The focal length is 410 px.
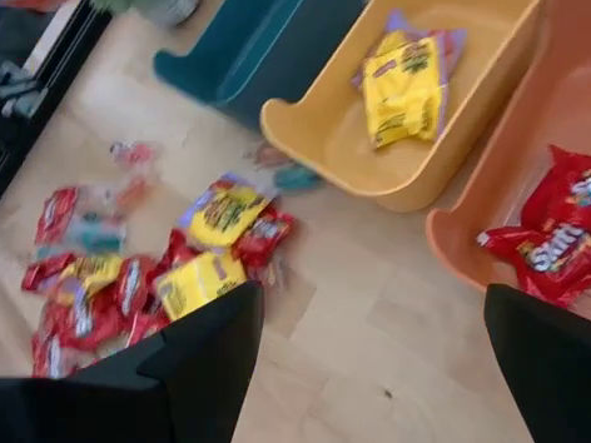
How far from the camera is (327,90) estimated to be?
34.5cm

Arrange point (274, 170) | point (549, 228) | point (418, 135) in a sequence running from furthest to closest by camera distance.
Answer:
point (274, 170) → point (418, 135) → point (549, 228)

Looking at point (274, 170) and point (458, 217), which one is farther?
point (274, 170)

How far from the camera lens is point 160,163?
492 millimetres

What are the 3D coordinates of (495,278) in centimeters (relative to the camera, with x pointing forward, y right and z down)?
(26.3, 13.6, 3.9)

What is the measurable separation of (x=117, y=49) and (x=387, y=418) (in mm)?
616

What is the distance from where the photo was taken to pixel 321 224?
353mm

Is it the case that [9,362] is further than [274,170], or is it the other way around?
[9,362]

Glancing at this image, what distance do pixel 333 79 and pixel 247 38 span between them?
0.554 feet

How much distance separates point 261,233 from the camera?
1.191 feet

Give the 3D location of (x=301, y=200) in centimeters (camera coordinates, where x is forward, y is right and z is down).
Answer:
(37.2, 0.6, -1.9)

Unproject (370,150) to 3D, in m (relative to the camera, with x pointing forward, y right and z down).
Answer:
(0.346, 0.065, -0.061)

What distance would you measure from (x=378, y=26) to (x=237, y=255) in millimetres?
233

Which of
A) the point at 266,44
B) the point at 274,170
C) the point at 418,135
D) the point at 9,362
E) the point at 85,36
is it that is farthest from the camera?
the point at 85,36

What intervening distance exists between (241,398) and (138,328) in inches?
12.75

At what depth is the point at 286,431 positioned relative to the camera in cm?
31.3

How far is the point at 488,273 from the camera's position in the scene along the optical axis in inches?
10.41

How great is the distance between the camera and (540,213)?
246mm

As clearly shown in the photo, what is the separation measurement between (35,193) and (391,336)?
561mm

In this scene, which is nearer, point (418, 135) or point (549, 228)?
point (549, 228)

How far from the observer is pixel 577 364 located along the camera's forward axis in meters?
0.066

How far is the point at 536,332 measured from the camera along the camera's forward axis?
0.078 meters

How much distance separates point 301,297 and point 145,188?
9.96 inches
